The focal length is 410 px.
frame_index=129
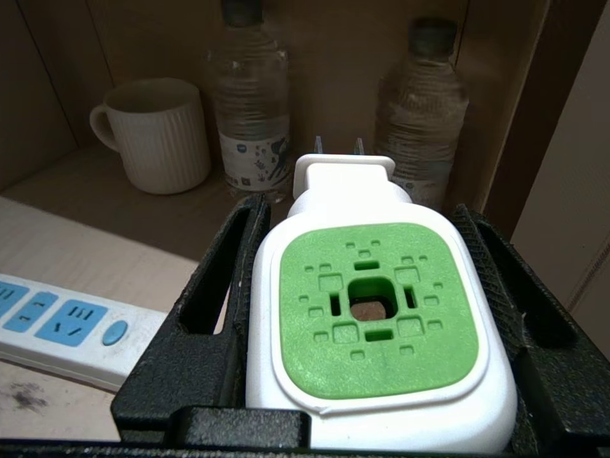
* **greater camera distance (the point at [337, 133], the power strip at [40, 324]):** the point at [337, 133]
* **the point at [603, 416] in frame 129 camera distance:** 60 mm
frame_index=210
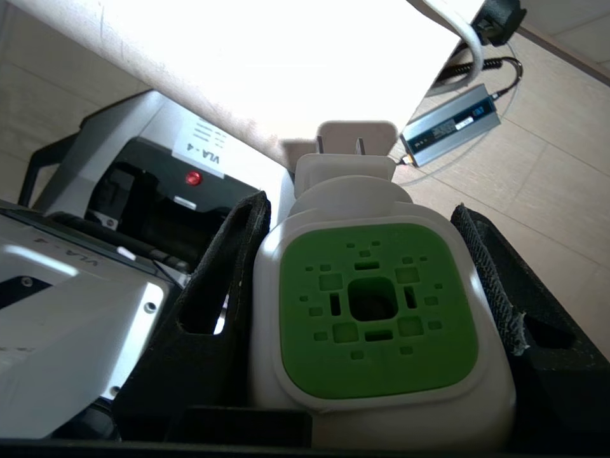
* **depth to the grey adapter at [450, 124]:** 900 mm
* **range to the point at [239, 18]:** 228 mm
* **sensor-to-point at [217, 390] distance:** 68 mm
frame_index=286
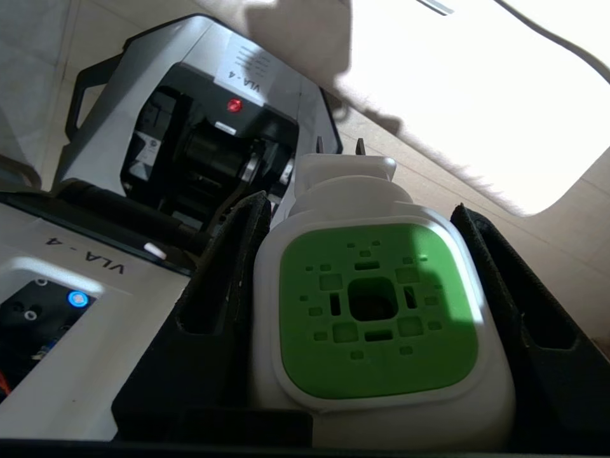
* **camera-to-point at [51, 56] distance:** 1055 mm
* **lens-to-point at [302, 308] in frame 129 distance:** 76 mm
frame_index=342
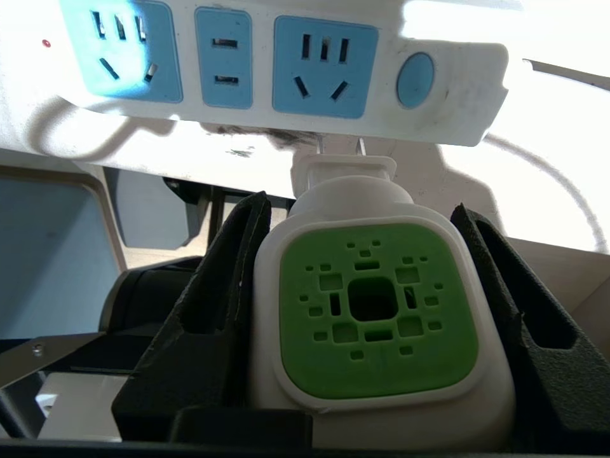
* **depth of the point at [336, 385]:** 75 mm
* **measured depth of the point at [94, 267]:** 1204 mm
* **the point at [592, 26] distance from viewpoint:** 148 mm
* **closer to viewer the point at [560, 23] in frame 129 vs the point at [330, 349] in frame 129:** the point at [330, 349] in frame 129
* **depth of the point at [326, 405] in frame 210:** 68 mm
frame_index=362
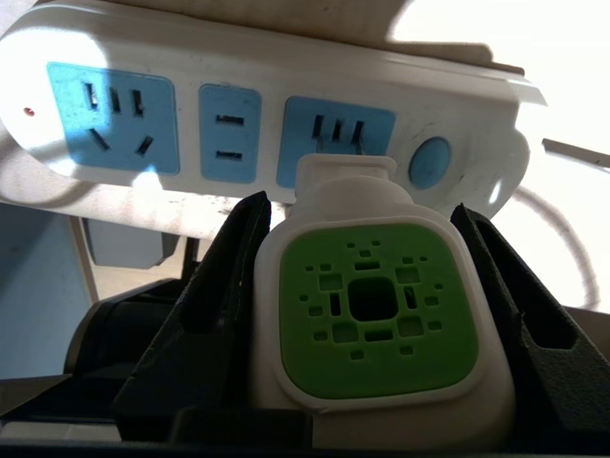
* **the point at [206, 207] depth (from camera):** 188 mm
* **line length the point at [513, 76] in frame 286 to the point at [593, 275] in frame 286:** 1199 mm
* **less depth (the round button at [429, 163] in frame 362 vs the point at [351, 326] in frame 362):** the point at [351, 326] in frame 362
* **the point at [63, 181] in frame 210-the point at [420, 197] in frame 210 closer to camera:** the point at [63, 181] in frame 210
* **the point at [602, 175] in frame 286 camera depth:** 1055 mm
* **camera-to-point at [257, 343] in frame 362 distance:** 81 mm
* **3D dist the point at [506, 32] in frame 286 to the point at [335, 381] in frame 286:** 281 mm
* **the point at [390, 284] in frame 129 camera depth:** 78 mm
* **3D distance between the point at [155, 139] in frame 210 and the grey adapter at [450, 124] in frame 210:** 617 mm
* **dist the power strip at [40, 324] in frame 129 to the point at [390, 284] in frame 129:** 302 mm
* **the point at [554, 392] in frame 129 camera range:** 64 mm
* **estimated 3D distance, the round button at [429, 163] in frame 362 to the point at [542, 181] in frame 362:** 62 mm
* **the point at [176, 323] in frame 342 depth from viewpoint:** 86 mm
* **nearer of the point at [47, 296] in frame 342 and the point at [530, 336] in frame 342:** the point at [530, 336] in frame 342
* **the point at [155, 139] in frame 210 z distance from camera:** 770 mm
